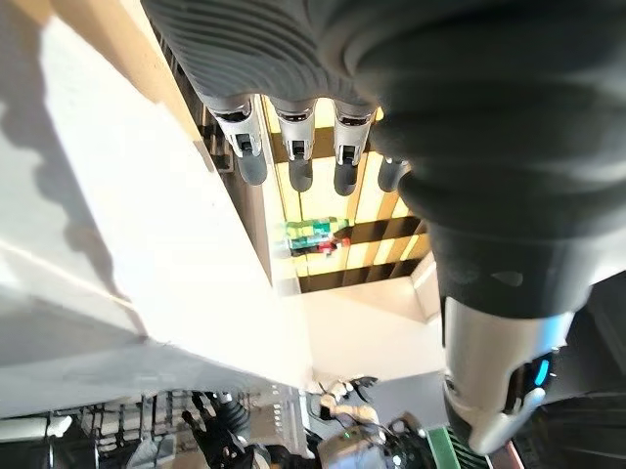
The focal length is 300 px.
The distance between the lens and the point at (263, 49) is 8.5 centimeters.
The distance from the camera to the point at (44, 182) is 8.3 centimeters.
In camera coordinates, the point at (483, 275) has a depth of 7.8 centimeters.
The point at (190, 235) sits deeper in the scene than the point at (335, 27), by 11.9 centimeters.
The camera is separated from the point at (63, 48) by 10.0 centimeters.
Measured point to point, the point at (483, 275) and the point at (514, 395) are 6.2 centimeters apart.
